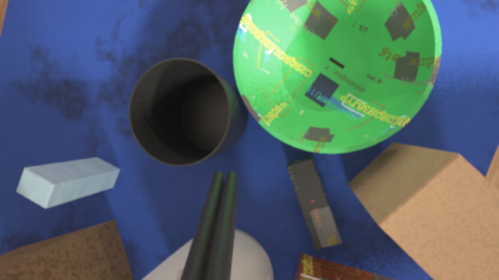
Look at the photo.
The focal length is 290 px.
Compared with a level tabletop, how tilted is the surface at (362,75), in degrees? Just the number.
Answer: 0
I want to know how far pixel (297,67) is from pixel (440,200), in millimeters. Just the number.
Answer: 133
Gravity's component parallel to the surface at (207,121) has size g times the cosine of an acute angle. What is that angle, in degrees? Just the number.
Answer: 90
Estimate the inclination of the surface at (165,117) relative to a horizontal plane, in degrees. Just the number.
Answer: 86
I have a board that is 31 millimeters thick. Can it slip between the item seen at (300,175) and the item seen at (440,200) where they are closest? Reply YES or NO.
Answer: NO
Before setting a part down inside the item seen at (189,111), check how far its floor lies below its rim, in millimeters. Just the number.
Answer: 65
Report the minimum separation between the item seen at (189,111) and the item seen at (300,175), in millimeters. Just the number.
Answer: 40
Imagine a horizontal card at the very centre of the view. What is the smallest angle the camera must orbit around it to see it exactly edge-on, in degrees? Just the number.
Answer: 79
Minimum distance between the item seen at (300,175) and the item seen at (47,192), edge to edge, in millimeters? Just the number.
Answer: 147
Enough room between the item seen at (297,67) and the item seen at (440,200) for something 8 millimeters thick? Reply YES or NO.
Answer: YES
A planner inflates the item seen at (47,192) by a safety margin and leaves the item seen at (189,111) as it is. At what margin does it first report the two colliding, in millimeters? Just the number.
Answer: 67
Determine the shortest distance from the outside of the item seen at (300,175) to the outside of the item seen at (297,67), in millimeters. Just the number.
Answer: 15
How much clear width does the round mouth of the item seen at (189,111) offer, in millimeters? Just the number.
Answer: 61
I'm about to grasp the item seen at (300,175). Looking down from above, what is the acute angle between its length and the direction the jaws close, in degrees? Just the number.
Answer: 71
